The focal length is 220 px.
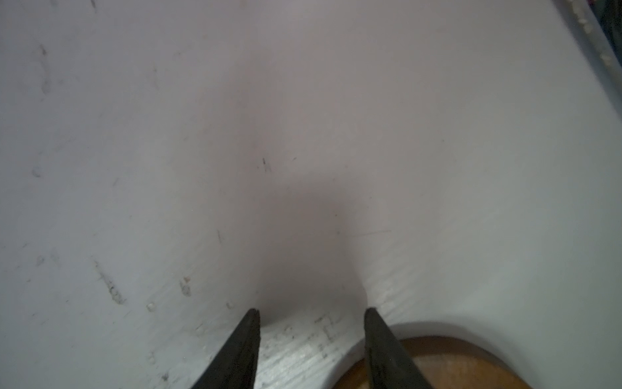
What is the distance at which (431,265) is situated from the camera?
0.317 feet

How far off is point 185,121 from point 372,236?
91 millimetres

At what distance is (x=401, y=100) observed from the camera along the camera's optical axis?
0.302ft

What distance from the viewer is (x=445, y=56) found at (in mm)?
91

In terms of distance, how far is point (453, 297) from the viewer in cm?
9.8

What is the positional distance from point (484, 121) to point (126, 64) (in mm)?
151

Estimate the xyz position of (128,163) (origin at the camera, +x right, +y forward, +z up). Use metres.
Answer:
(-0.077, 0.094, 0.012)

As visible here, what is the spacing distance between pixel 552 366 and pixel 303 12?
0.180 metres

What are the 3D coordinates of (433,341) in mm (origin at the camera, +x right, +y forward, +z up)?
(53, 96, -59)

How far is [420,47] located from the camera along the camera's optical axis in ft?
0.298

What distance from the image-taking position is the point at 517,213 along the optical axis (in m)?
0.094

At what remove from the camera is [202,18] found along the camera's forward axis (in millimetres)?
91

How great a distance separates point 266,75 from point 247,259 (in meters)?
0.073

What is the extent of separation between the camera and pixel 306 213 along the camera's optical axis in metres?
0.096

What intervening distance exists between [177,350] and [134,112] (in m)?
0.098

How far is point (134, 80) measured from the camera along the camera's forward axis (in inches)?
3.65

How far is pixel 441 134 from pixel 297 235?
0.073 m

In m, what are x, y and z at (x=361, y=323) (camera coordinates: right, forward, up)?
(0.023, 0.099, -0.054)
